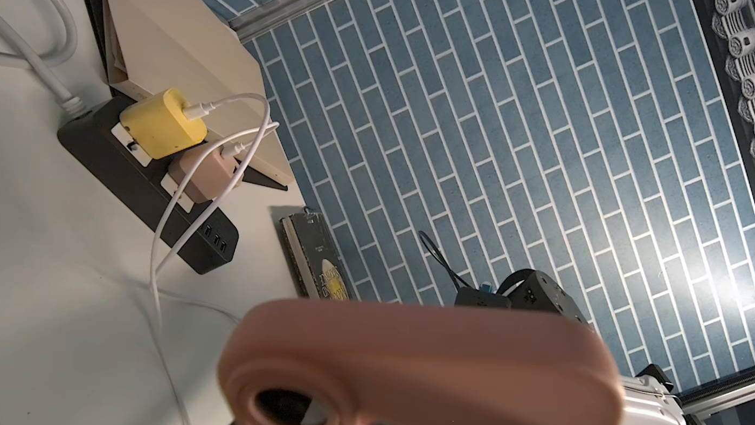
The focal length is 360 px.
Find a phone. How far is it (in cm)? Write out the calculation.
Position in the image: (418, 386)
Edges: (226, 398), (623, 398)
Span in the image = 623 − 226 = 397 px
Physical span ≈ 6.8 cm
Depth = focal length × physical span ÷ span in the image = 360 × 6.8 ÷ 397 = 6.2 cm
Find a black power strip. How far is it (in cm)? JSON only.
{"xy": [88, 139], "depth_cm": 27.0}
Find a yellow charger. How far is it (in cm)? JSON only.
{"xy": [153, 118], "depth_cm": 28.5}
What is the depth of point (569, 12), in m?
0.716
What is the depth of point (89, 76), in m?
0.315
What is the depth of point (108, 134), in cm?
27.5
